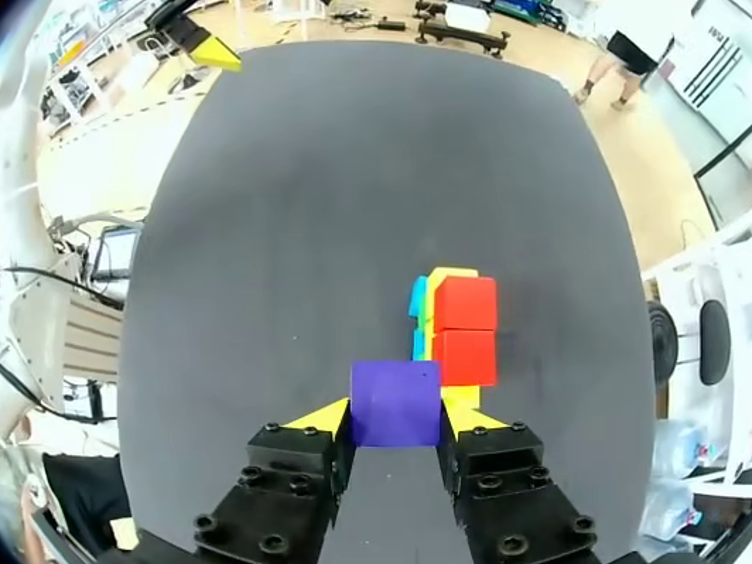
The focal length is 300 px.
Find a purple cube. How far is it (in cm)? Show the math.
Position in the image: (393, 403)
Endpoints: (349, 404), (440, 404)
Apparent size = 440 - 349 = 91 px
Real size: about 2.9 cm
Depth = focal length * real size / apparent size = 300 * 2.9 / 91 = 9.6 cm
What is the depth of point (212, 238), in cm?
27.0
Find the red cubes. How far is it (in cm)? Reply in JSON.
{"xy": [465, 334], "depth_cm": 15.6}
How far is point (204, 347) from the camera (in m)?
0.239
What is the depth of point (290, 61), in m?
0.369
